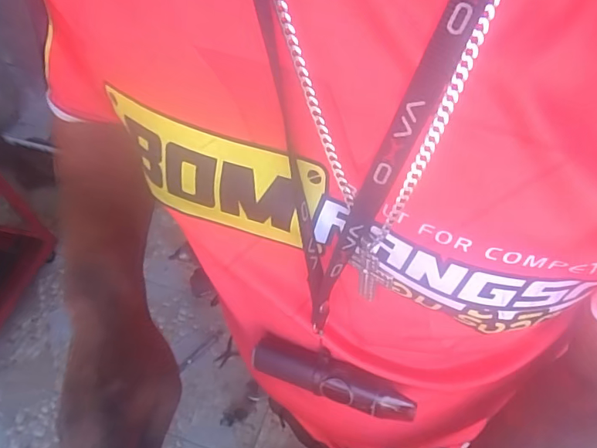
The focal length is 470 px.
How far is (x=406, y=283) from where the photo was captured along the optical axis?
250 mm

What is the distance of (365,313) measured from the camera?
29.4 cm

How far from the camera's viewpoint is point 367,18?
188 mm

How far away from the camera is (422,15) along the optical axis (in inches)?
7.02

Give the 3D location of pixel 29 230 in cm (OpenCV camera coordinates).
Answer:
(-81.2, 2.0, 150.6)

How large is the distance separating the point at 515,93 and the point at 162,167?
19.9 centimetres

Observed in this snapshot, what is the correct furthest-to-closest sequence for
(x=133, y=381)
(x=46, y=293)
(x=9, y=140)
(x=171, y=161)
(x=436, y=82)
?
(x=9, y=140) → (x=46, y=293) → (x=133, y=381) → (x=171, y=161) → (x=436, y=82)

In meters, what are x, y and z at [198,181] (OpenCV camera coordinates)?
(-0.057, -0.024, 0.277)

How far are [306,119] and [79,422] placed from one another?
9.33 inches

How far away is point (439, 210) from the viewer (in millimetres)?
213

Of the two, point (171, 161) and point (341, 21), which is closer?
point (341, 21)

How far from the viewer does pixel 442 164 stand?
0.20 m

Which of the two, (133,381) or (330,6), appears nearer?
(330,6)

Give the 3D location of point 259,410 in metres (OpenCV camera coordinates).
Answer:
(-0.105, 0.517, 1.323)

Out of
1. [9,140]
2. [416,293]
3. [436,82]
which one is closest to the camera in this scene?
[436,82]

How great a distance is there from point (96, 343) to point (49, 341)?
1.35 metres

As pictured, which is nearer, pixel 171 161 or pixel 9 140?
pixel 171 161

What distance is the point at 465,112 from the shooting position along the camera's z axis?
18.9 centimetres

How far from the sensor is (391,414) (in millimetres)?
311

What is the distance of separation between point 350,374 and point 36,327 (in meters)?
1.50

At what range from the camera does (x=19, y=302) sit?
5.155 feet

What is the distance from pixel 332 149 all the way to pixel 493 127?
7.7 centimetres

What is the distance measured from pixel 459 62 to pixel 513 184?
5.4cm
